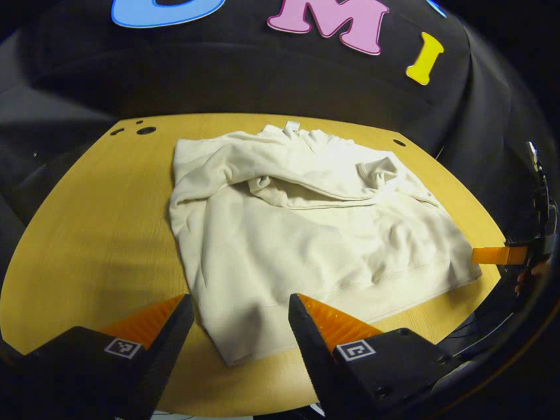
How do the point at (82,269) and the light wood-grain table located at (99,240) compare, which is closer to the camera?
the point at (82,269)
what depth is the point at (300,213) at
28.4cm
Estimate how far from the lens the point at (274,273) is.
20.8cm
Which one's further back, the point at (182,317) or the point at (292,345)?
the point at (292,345)
Which is the far one, the point at (316,56) or the point at (190,337)?
the point at (316,56)
